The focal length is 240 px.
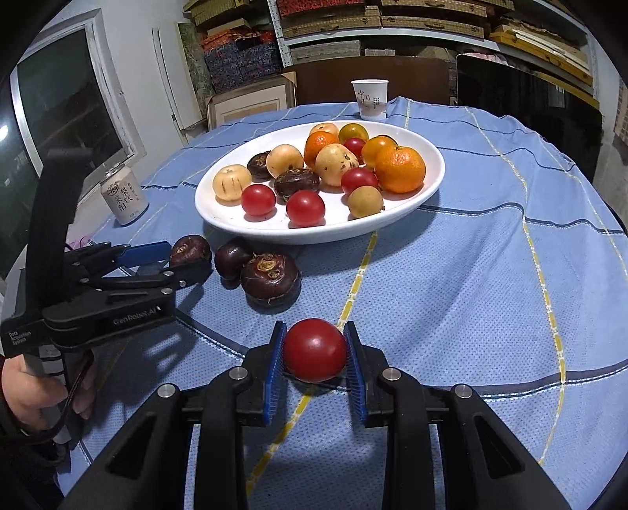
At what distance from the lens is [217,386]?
0.07 m

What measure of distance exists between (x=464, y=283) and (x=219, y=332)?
16.8 cm

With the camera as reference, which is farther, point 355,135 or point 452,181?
point 355,135

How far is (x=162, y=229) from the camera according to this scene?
0.833 feet

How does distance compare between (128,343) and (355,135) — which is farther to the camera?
(355,135)

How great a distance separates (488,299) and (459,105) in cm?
122.1

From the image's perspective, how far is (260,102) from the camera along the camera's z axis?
3.747 feet

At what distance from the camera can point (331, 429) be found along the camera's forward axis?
0.10 m

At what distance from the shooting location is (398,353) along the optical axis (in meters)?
0.12

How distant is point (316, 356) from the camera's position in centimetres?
9.8

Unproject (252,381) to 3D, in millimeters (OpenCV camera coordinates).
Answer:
(-21, 39, 74)

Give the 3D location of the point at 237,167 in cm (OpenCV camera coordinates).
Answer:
(-8.1, -10.3, 22.6)

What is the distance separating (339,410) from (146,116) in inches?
62.78

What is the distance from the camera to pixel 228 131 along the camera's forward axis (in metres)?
0.53

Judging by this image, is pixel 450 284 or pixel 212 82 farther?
pixel 212 82

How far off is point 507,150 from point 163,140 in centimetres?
160.1

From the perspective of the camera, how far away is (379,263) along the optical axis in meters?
0.17

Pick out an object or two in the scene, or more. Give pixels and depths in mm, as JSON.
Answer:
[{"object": "blue checked cloth", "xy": [451, 275], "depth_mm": 147}, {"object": "red tomato", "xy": [315, 350], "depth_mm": 99}]
